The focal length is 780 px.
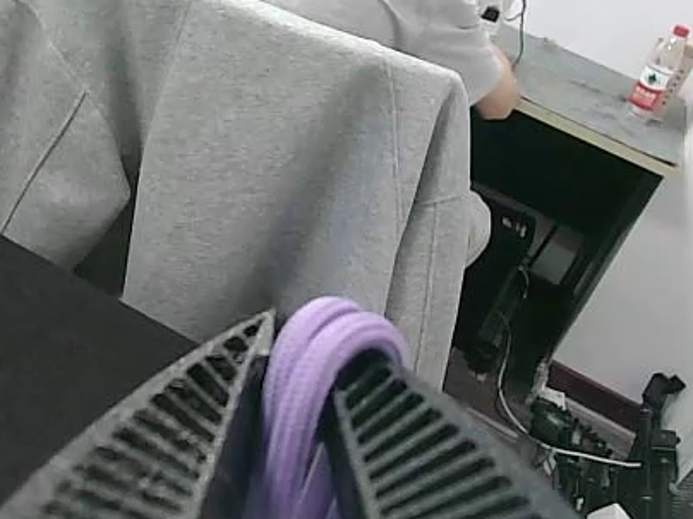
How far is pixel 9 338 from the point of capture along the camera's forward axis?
23.22 inches

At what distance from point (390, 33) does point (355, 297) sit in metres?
0.32

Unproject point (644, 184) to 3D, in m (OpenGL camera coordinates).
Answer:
(0.703, 0.179, -1.838)

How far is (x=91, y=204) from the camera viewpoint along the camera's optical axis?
85.0cm

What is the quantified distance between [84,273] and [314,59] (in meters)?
0.40

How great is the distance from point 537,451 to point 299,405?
1.82 metres

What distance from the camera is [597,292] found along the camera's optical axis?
79.03 inches

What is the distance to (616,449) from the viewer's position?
76.45 inches

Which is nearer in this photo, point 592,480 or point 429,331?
point 429,331

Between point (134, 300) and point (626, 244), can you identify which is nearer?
point (134, 300)

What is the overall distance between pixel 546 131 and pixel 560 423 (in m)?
0.71

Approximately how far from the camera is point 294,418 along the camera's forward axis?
0.12 metres

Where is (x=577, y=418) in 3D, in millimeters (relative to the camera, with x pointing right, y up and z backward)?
(561, -386, -1942)

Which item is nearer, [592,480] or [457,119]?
[457,119]

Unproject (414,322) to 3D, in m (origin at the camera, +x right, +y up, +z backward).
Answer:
(0.073, -0.068, -0.843)

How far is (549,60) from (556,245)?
0.48 metres

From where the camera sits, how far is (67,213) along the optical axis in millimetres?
849

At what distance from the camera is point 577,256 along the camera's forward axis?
80.99 inches

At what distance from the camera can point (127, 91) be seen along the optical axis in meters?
0.80

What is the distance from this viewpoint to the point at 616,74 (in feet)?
6.74

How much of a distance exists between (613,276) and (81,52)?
154.7 cm
